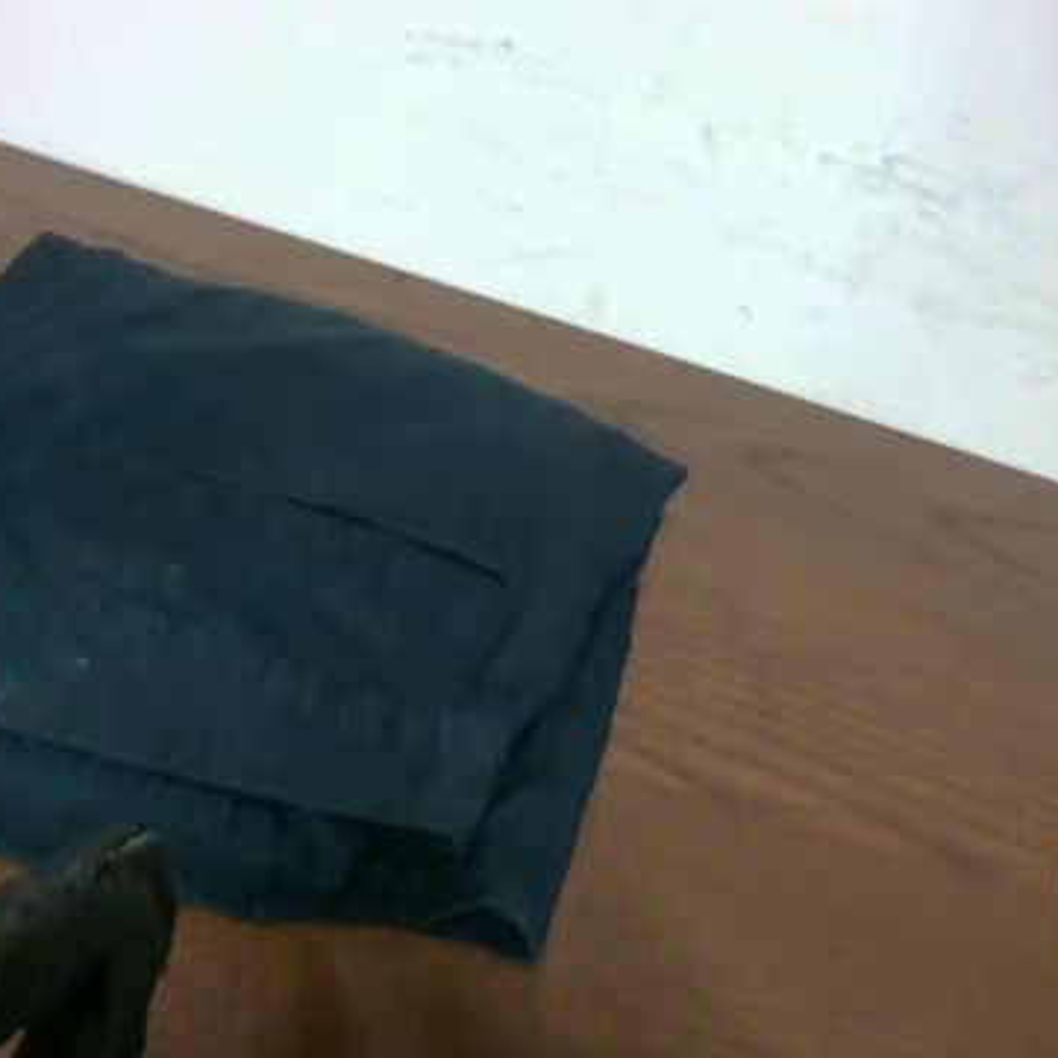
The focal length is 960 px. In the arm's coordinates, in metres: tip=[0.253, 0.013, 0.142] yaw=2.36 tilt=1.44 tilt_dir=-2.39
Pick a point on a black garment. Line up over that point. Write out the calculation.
Black garment: pixel (163, 559)
Spot straight below the gripper: below the picture
Gap right in the picture ~ -0.102 m
Gap up in the picture ~ 0.158 m
Picture right, in the arm's axes = (cos(yaw), sin(yaw)) = (cos(2.36), sin(2.36)) = (-0.710, 0.704)
Picture up, in the arm's axes = (-sin(yaw), cos(yaw)) = (-0.704, -0.710)
Move = gap right * picture right + gap up * picture up = -0.102 * (-0.710, 0.704) + 0.158 * (-0.704, -0.710) = (-0.039, -0.184) m
Target = tip + move = (0.253, 0.013) + (-0.039, -0.184) = (0.214, -0.171) m
Distance to move = sqrt((-0.039)**2 + (-0.184)**2) = 0.188 m
Already lined up (within 0.02 m)? 0.188 >= 0.02, so no
